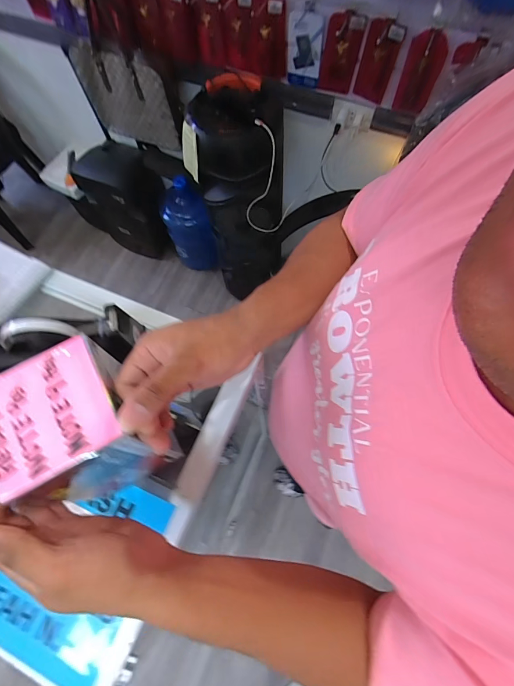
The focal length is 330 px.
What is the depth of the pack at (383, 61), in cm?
83.2
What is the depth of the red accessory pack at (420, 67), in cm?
81.3
